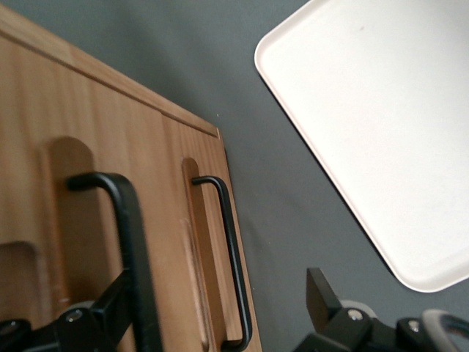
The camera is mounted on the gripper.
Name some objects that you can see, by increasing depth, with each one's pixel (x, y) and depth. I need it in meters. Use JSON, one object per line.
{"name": "wooden cabinet", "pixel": [64, 113], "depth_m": 0.144}
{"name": "white tray", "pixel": [378, 92], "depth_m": 0.354}

